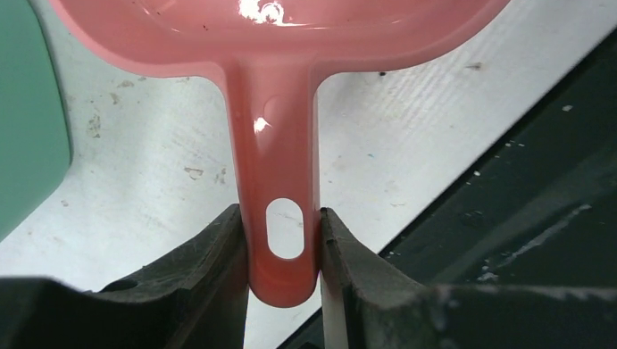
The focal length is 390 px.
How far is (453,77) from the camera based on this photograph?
0.205m

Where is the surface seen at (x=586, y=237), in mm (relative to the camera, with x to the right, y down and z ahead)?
(172, 39, 243)

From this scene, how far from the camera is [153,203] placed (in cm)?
30.7

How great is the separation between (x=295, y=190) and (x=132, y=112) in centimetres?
18.6

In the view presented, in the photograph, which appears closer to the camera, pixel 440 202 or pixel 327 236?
pixel 327 236

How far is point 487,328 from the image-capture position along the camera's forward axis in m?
0.032

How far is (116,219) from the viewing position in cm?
32.8

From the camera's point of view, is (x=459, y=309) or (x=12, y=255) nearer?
(x=459, y=309)

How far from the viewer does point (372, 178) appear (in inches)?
9.88

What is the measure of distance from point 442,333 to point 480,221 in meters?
0.245

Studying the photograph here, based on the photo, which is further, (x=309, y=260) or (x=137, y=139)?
(x=137, y=139)

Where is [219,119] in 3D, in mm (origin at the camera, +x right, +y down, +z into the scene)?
(-58, -36, 249)

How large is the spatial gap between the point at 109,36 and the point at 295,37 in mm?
57

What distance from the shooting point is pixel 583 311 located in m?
0.033

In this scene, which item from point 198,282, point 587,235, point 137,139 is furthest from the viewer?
point 137,139

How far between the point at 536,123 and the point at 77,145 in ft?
1.012

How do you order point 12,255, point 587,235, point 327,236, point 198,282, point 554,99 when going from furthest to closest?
1. point 12,255
2. point 587,235
3. point 554,99
4. point 327,236
5. point 198,282

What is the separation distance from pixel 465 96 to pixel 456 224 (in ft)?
0.298

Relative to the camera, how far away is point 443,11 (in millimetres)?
109

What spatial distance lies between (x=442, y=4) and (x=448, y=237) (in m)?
0.189

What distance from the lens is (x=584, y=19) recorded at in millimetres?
178

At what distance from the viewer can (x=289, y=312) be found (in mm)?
357

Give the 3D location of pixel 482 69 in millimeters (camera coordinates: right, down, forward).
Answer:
(89, -54, 200)
